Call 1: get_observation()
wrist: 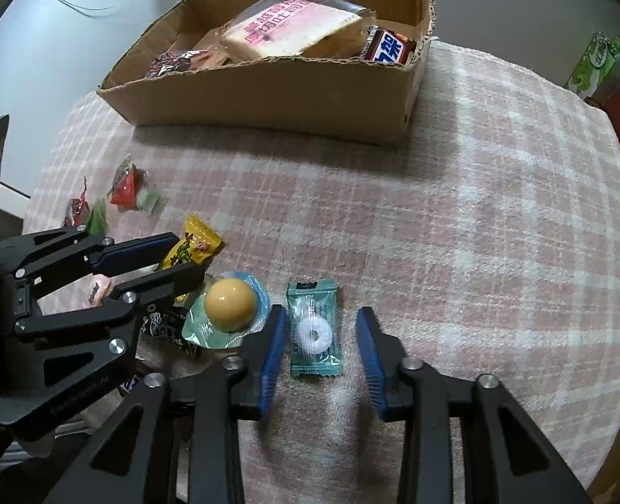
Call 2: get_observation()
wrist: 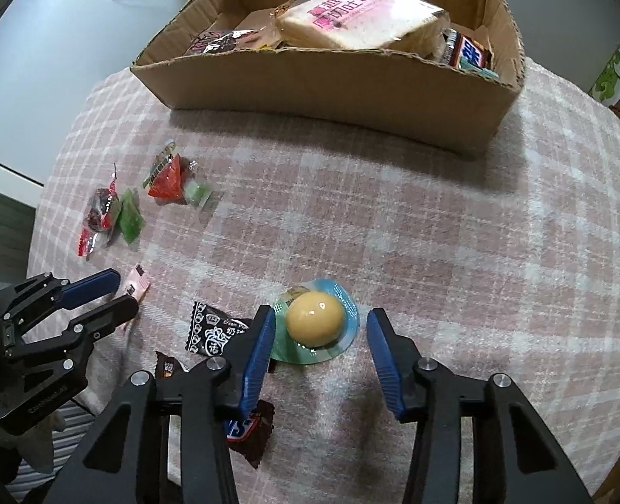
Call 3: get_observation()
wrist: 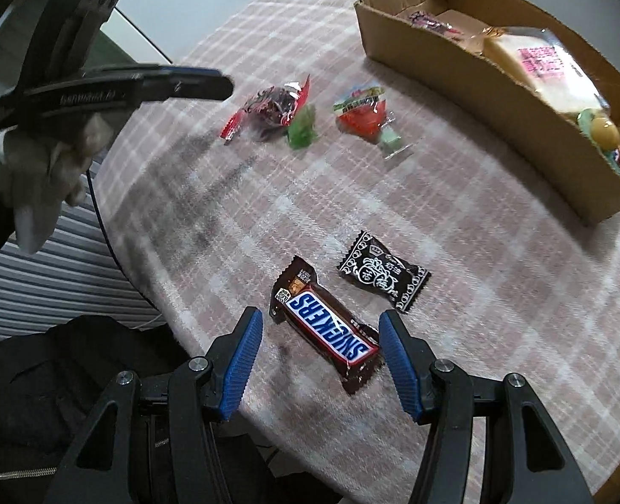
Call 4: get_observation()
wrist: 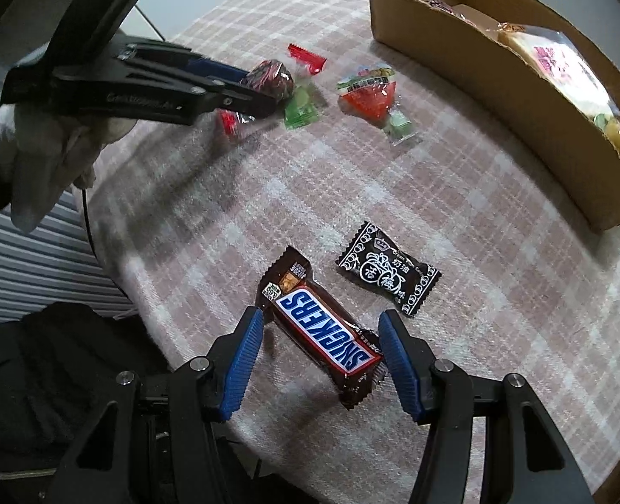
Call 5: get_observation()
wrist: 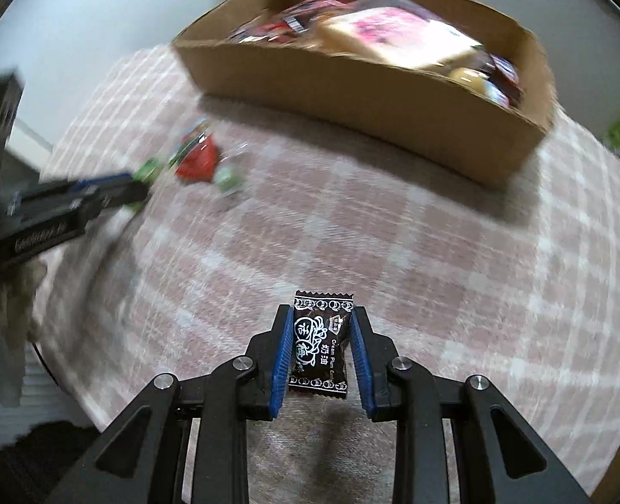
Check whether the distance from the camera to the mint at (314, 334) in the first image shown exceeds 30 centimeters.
no

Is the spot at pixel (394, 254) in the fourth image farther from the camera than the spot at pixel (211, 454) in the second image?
yes

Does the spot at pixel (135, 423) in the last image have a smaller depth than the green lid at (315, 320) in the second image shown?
yes

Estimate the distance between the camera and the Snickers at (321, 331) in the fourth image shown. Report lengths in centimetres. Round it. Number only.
12

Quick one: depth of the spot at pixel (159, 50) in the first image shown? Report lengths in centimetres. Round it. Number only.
18

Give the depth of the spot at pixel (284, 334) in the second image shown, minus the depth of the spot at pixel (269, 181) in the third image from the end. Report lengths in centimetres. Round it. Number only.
-7

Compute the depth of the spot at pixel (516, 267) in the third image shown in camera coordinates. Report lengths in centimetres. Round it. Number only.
13

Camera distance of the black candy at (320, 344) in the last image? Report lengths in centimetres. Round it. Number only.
11

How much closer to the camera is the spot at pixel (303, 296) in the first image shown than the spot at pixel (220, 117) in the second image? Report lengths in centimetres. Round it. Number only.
5

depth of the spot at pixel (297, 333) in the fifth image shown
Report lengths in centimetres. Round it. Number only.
11

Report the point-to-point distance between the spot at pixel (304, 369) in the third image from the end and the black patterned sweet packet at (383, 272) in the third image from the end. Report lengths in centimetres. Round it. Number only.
8

